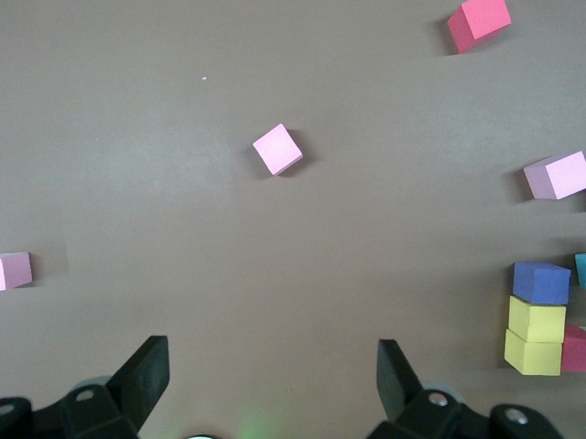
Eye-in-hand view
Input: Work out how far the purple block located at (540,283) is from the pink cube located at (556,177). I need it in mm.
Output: Looks like 174mm.
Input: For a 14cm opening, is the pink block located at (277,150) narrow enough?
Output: Yes.
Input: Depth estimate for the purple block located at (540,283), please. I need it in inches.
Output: Estimated at 23.0in.
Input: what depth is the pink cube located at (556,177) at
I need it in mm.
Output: I'd estimate 564mm.
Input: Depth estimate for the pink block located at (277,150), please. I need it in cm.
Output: That's 58.7cm.
